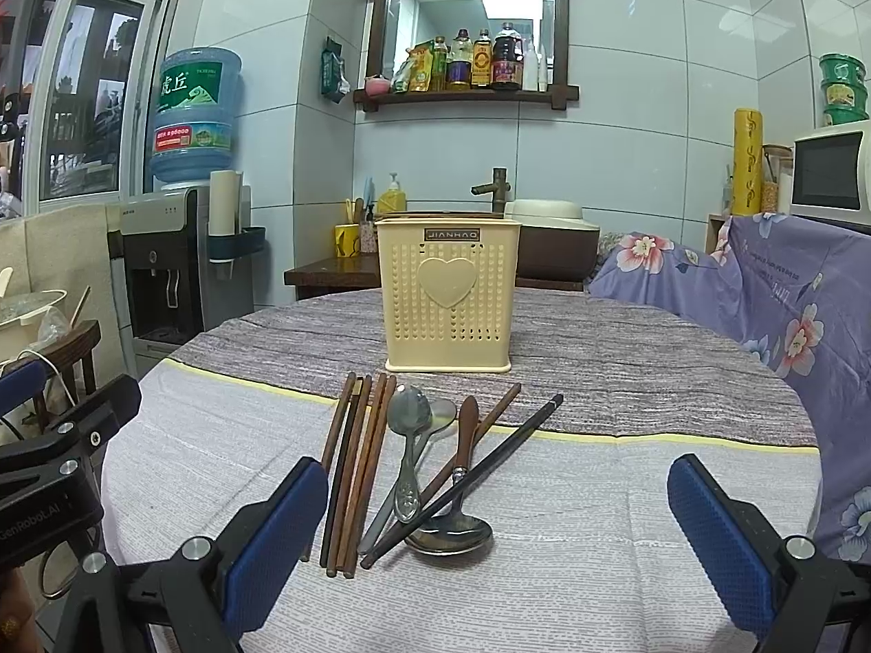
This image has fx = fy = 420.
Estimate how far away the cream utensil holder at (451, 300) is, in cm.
42.3
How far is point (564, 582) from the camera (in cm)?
18.4
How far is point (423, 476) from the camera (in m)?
0.272
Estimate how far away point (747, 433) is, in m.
0.321
